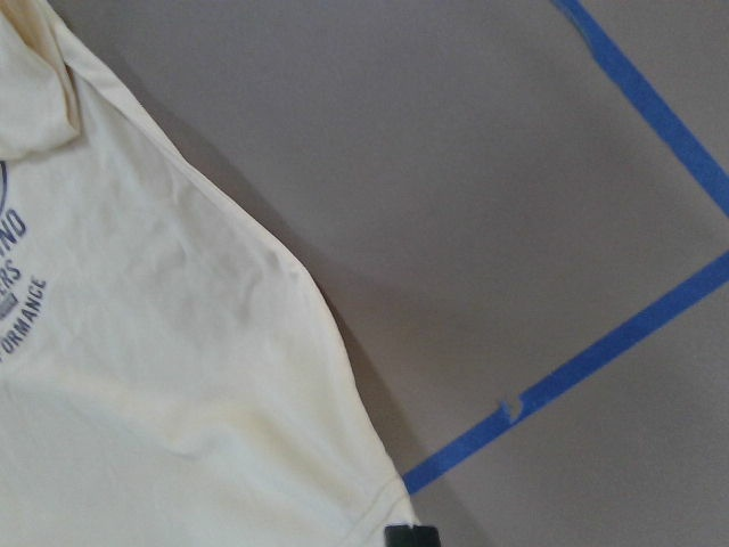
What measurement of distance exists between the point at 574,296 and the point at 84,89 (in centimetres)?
27.4

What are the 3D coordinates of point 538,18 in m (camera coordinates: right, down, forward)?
(0.075, -0.110, 0.229)

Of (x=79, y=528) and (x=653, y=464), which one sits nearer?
(x=653, y=464)

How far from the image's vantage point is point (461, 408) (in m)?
0.248

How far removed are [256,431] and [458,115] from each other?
6.66 inches

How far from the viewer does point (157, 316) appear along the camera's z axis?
283 mm

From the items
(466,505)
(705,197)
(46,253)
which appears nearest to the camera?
(705,197)

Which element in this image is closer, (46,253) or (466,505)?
(466,505)

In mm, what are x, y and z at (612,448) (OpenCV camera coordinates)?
(109, 78, 233)

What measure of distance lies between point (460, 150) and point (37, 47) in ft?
0.788

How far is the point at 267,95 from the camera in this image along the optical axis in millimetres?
262

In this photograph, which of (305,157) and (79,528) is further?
(79,528)

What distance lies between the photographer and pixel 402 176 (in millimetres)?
248

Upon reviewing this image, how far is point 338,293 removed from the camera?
0.851ft

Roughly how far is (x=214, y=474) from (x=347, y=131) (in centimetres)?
17.6

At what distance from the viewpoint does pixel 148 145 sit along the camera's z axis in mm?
279

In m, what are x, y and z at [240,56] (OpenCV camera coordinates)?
(-0.063, -0.108, 0.264)

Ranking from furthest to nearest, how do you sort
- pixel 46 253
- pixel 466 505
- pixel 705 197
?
pixel 46 253 → pixel 466 505 → pixel 705 197

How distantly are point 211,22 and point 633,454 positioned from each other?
0.287 metres

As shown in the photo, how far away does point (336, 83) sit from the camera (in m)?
0.253

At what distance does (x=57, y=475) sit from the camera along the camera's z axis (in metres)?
0.302

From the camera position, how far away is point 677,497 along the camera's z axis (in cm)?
22.8
